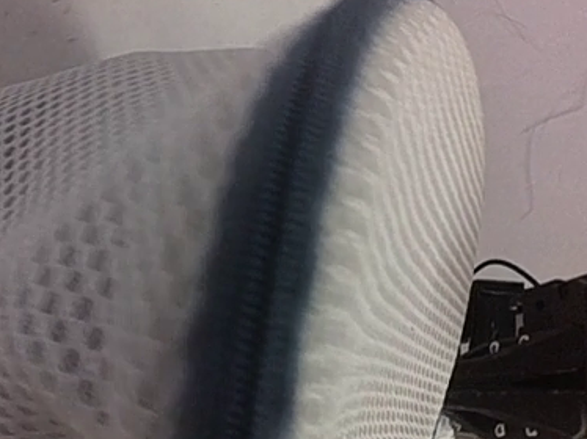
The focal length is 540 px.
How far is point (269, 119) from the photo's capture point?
7.1 centimetres

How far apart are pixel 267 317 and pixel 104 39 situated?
0.191 m

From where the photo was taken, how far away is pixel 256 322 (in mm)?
65

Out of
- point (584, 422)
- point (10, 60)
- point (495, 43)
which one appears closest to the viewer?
point (10, 60)

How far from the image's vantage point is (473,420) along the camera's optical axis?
0.754 feet

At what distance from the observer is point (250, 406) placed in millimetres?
63

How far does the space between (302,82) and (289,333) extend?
0.112ft

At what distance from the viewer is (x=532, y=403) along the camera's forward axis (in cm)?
20.1

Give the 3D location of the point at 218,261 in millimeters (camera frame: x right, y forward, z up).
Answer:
(-9, 67, -5)

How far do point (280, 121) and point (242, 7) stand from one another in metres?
0.269

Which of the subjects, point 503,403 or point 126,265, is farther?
point 503,403

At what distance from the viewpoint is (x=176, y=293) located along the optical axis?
66mm

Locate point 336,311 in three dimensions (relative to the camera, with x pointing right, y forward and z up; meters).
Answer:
(0.006, 0.069, -0.012)

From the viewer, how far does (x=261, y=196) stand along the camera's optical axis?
0.068 metres

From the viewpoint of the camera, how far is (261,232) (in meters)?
0.067

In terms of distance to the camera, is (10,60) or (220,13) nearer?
(10,60)

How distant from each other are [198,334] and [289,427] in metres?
0.017

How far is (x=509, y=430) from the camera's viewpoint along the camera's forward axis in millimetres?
225

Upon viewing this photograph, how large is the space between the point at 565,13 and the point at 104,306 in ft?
2.139

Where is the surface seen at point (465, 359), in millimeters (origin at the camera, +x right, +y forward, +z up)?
(72, 211, -57)

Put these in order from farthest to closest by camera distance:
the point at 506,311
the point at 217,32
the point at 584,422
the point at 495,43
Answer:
the point at 495,43
the point at 217,32
the point at 506,311
the point at 584,422

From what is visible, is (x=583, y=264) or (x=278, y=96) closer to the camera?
(x=278, y=96)

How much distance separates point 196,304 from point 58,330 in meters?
0.021
